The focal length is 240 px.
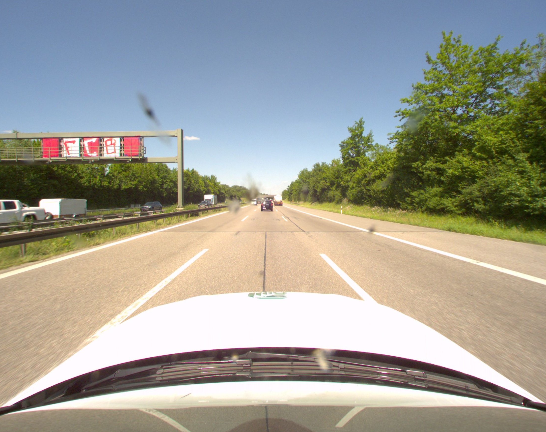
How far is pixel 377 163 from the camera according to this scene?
106ft

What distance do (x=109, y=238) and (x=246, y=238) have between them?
5.37m

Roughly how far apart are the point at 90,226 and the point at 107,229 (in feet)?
6.57

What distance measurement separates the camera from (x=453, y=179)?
1916cm

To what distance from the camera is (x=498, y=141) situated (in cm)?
1507

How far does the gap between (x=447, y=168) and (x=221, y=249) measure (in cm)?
2058

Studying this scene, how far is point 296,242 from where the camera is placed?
28.3 ft

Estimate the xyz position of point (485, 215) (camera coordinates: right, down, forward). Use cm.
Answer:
(1319, -4, 1551)

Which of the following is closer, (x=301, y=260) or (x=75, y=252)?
(x=301, y=260)

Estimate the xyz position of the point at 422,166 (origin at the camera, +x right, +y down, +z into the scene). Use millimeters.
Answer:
(13677, -4521, 22394)

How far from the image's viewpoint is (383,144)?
48.1 metres

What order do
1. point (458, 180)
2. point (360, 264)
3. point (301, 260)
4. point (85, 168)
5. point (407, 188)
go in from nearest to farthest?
point (360, 264) → point (301, 260) → point (458, 180) → point (407, 188) → point (85, 168)

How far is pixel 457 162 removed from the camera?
19.3m

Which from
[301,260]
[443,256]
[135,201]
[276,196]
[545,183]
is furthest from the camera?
[276,196]

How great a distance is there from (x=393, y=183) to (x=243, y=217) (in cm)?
1716

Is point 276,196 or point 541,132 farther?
point 276,196

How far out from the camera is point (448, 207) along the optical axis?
18.3m

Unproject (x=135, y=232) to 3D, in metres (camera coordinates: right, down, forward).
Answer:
(-6.47, 0.77, 11.09)

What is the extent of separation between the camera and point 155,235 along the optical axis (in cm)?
1018

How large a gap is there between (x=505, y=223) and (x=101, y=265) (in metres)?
18.5

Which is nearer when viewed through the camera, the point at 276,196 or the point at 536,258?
the point at 536,258

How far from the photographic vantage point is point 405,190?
24.3 meters

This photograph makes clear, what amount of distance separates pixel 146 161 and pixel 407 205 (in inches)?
998
